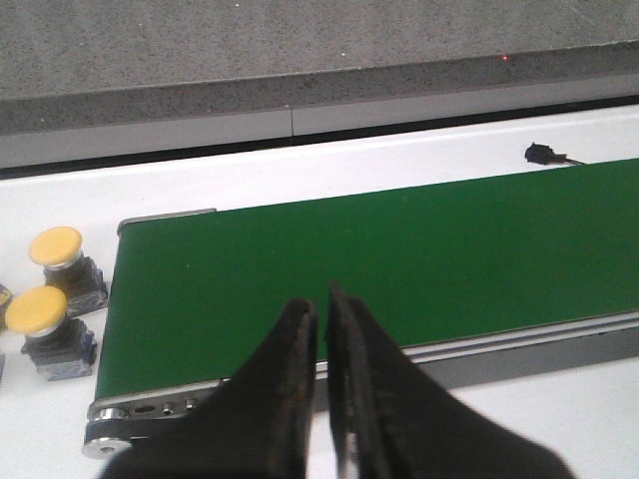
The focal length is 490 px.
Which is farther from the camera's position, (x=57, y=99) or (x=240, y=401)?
(x=57, y=99)

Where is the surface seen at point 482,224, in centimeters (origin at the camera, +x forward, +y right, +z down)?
(39.5, 13.1, 0.5)

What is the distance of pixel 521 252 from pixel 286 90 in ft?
0.96

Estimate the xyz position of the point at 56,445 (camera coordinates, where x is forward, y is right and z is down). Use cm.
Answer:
(34.7, -18.6, 16.0)

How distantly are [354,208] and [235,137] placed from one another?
22.2cm

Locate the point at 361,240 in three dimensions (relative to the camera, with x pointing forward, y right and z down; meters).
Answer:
(0.385, 0.033, 0.019)

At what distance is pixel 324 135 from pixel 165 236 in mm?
264

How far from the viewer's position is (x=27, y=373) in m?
0.39

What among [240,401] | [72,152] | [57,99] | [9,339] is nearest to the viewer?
[240,401]

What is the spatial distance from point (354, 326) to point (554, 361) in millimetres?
327

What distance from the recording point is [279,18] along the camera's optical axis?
609 millimetres

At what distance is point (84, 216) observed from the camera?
0.51m

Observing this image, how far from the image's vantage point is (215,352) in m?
0.32

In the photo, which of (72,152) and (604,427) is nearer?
(604,427)

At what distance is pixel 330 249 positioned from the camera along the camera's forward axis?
379mm

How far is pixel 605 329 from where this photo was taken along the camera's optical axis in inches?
13.51

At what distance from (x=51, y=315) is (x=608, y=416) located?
0.40m

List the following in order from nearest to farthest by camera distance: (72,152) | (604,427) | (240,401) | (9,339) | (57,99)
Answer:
(240,401), (604,427), (9,339), (57,99), (72,152)

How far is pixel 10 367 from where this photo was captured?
390mm

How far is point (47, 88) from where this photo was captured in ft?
1.63

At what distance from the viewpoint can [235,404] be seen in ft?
0.23

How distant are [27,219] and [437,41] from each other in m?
0.48
